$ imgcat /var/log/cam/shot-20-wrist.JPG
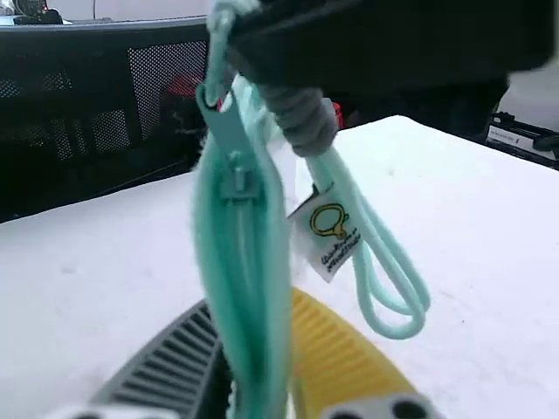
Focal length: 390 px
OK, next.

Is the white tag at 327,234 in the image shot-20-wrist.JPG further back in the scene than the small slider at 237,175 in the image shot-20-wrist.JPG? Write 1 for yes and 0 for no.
1
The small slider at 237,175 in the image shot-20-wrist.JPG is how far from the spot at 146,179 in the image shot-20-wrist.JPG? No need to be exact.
62 centimetres.
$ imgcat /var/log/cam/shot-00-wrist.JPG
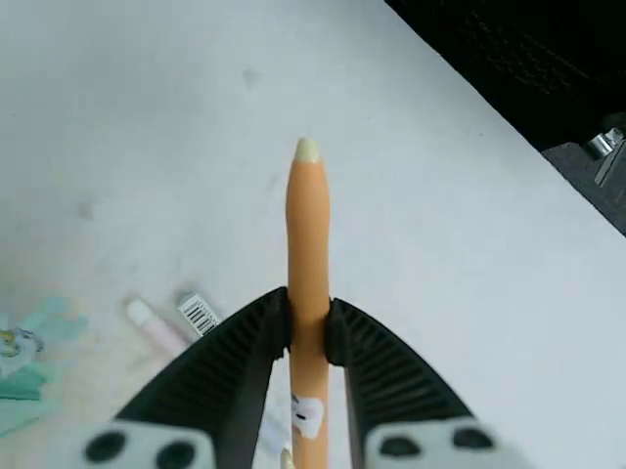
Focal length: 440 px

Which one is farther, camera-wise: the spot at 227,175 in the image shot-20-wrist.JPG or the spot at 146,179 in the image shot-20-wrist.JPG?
The spot at 146,179 in the image shot-20-wrist.JPG.
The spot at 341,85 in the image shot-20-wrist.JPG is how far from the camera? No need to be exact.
9 centimetres.
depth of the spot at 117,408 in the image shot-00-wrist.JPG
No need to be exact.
26 centimetres.
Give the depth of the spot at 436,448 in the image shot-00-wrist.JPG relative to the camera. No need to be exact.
8 centimetres.
